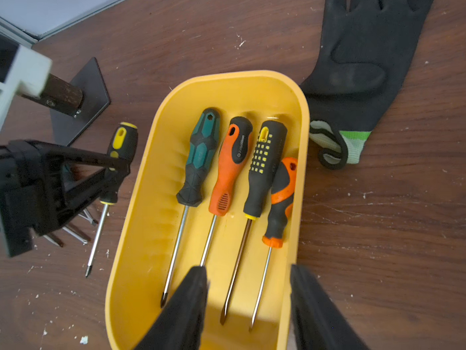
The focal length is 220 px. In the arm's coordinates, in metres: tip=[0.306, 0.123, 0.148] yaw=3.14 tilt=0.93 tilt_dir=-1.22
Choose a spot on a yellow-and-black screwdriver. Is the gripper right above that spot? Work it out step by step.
Yellow-and-black screwdriver: pixel (124, 137)
Where the gripper would land: (304, 264)
Gap right in the image ~ -0.169 m
Gap up in the image ~ 0.117 m
Image right, in the arm's axes = (cos(yaw), sin(yaw)) = (cos(3.14), sin(3.14)) = (-1.000, 0.002)
Image up, in the arm's axes = (-sin(yaw), cos(yaw)) = (-0.002, -1.000)
Move = gap right * image right + gap up * image up = -0.169 * (-1.000, 0.002) + 0.117 * (-0.002, -1.000) = (0.169, -0.117) m
New position = tip + move = (0.306, 0.123) + (0.169, -0.117) = (0.475, 0.006) m
Distance to move = sqrt(0.169**2 + (-0.117)**2) = 0.206 m
Lined up (within 0.02 m)? 0.206 >= 0.02, so no
